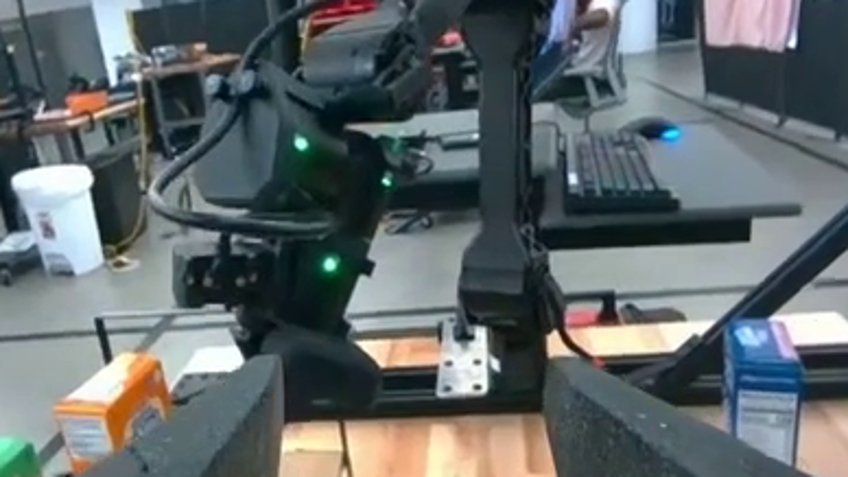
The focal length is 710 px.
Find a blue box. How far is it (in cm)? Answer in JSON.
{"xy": [766, 377], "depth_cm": 48.8}
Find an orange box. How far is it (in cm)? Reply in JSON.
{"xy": [114, 408], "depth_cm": 49.2}
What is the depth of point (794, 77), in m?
4.977
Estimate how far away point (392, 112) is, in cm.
40.6
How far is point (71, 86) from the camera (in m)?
5.095
